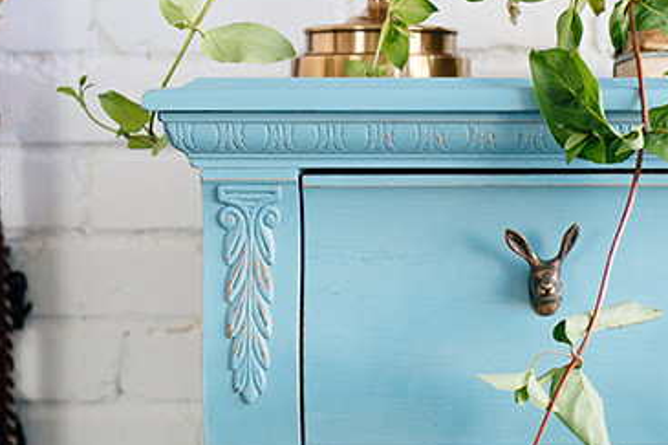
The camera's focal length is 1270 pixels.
When you look at this picture and think about how far things are from the camera, which would you say is nearer, the vine stem at (612, 246) or the spot at pixel (136, 260)? -> That would be the vine stem at (612, 246).
How much distance separates the camera from the decorative carved molding at (249, 281)? (Unit: inches) -> The depth is 27.5 inches.
Let me know the depth of the spot at pixel (518, 295). (Unit: inches) -> It's 27.8 inches away.
Looking at this photo, what's the depth of the spot at pixel (306, 218)? (Unit: inches) -> Looks like 27.8 inches.
How far is the spot at pixel (654, 270) from where the picture was taken? (Unit: inches) -> It's about 27.8 inches away.
Measure the vine stem at (612, 246) to the decorative carved molding at (249, 281), straight line. (Unit: inches) -> Roughly 7.8 inches.
